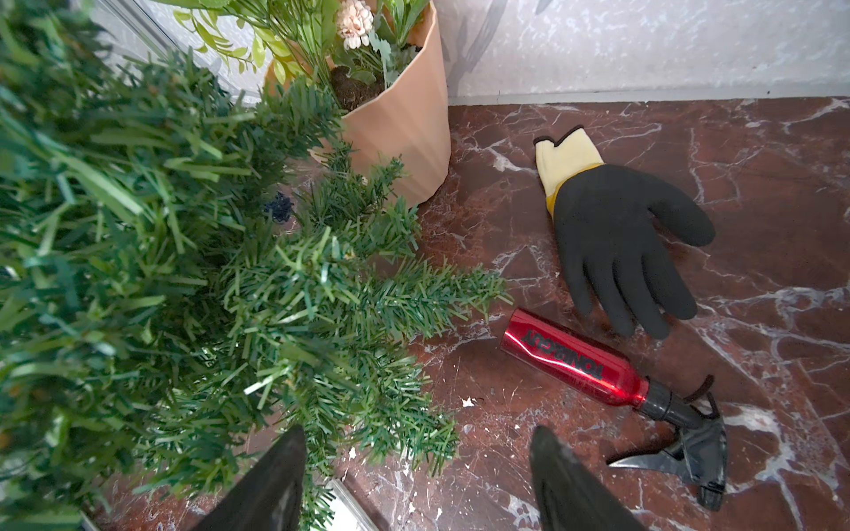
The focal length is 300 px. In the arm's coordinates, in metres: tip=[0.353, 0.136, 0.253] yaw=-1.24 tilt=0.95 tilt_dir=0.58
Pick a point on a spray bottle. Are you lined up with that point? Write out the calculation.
Spray bottle: at (574, 359)
Spot straight below the gripper: (493, 426)
Gap right in the picture ≈ 0.080 m
Gap up in the picture ≈ 0.052 m
Picture right, in the arm's axes = (cos(yaw), sin(yaw)) = (cos(-1.24), sin(-1.24)) = (0.325, -0.946)
Picture up, in the arm's axes = (-sin(yaw), cos(yaw)) = (0.946, 0.325)
Move = gap right × picture right + gap up × picture up = 0.080 × (0.325, -0.946) + 0.052 × (0.946, 0.325) = (0.075, -0.059) m
Target = tip + move = (0.353, 0.136) + (0.075, -0.059) = (0.428, 0.077) m
Distance to move = √(0.075² + (-0.059)²) = 0.095 m
Lined up (within 0.02 m)? 0.095 ≥ 0.02, so no
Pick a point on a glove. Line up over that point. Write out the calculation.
Glove: at (620, 243)
Spot straight below the gripper: (493, 426)
Gap right in the picture ≈ 0.145 m
Gap up in the picture ≈ 0.156 m
Picture right, in the arm's axes = (cos(yaw), sin(yaw)) = (cos(-1.24), sin(-1.24)) = (0.325, -0.946)
Picture up, in the arm's axes = (-sin(yaw), cos(yaw)) = (0.946, 0.325)
Move = gap right × picture right + gap up × picture up = 0.145 × (0.325, -0.946) + 0.156 × (0.946, 0.325) = (0.195, -0.086) m
Target = tip + move = (0.353, 0.136) + (0.195, -0.086) = (0.548, 0.050) m
Distance to move = √(0.195² + (-0.086)²) = 0.213 m
Lined up before moving (within 0.02 m)? 0.213 ≥ 0.02, so no
